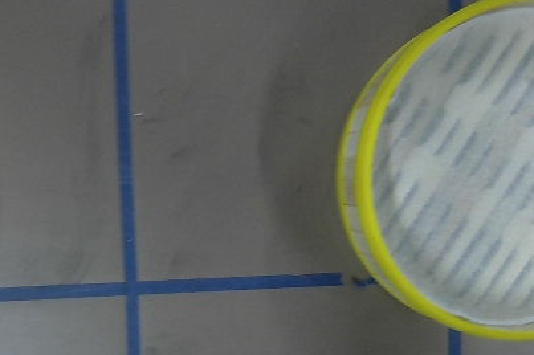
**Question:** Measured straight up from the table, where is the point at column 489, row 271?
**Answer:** 0.024 metres.

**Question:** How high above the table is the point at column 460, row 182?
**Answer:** 0.021 metres.

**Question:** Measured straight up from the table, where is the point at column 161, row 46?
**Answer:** 0.000 metres.

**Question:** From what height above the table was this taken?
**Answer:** 0.443 metres.

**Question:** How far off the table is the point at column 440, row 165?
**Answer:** 0.022 metres.

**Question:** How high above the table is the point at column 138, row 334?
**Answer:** 0.000 metres.

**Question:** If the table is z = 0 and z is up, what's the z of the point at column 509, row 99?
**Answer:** 0.020 metres.

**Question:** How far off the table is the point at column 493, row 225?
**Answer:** 0.022 metres.

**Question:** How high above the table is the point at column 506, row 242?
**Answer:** 0.022 metres.

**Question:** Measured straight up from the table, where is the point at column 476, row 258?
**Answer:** 0.023 metres.

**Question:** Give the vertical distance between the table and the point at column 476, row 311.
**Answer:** 0.032 metres.

